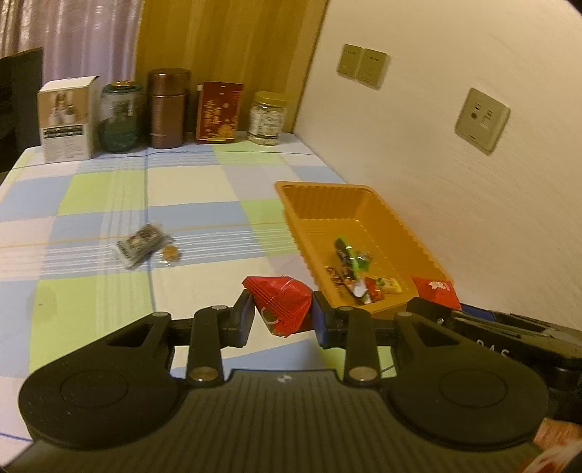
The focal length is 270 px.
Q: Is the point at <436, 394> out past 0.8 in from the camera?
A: yes
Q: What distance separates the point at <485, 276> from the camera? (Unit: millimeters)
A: approx. 364 mm
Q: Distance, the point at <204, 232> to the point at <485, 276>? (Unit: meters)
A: approx. 0.477 m
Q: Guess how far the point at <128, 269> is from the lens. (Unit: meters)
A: approx. 0.329 m
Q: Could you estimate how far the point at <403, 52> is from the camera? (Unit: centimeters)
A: approx. 43.7 cm
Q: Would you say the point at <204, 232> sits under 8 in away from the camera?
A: no
